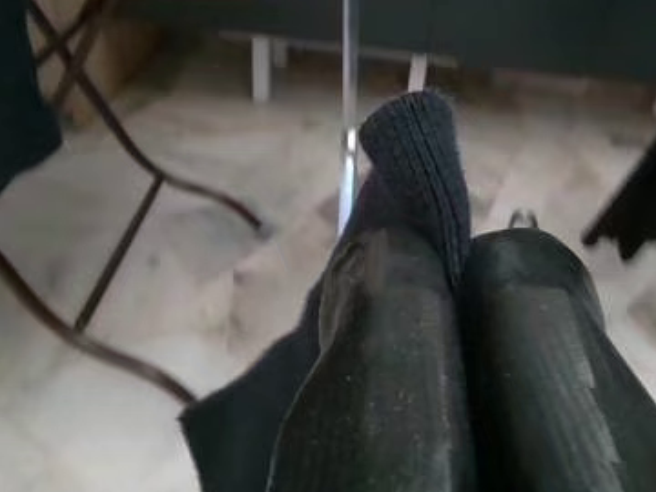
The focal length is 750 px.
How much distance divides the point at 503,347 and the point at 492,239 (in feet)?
0.062

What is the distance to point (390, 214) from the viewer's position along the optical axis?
0.088m

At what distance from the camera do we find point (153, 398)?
112.2 cm

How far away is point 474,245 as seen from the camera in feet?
0.280

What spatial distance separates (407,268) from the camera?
7.8cm

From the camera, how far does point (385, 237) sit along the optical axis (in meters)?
0.084

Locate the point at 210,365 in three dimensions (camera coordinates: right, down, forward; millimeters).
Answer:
(-182, 185, 1179)

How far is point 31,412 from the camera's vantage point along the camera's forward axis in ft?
3.570

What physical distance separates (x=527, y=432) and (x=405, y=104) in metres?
0.041

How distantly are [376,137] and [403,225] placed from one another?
0.012 meters

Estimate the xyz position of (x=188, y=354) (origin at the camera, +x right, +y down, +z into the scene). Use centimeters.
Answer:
(-21.8, 17.0, 119.5)

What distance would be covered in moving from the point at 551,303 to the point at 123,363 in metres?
1.016

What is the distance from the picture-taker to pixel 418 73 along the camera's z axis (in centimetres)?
178.4

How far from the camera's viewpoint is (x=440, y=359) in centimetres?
6.5

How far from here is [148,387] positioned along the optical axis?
1.137 metres

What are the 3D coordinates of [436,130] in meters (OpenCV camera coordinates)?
(0.012, -0.013, 0.082)
